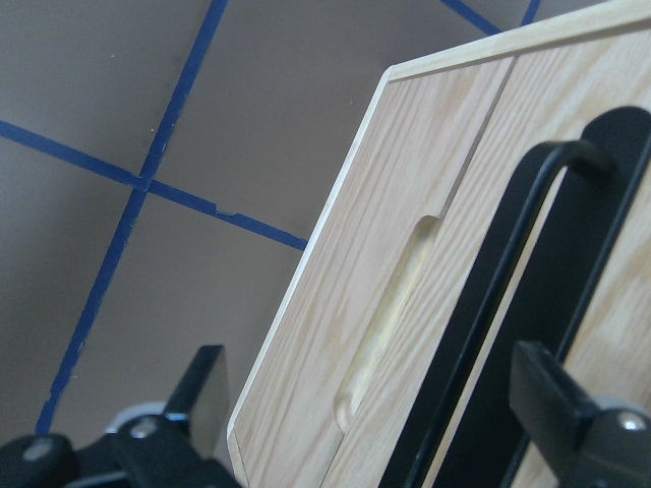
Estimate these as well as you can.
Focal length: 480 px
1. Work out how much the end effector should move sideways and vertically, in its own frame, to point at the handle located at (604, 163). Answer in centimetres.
Right: 7.4 centimetres and up: 6.4 centimetres.
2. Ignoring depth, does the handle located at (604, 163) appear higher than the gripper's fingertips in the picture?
Yes.
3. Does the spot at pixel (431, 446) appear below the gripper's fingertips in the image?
Yes.
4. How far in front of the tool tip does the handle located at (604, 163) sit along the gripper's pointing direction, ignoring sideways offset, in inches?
About 0.2 inches.
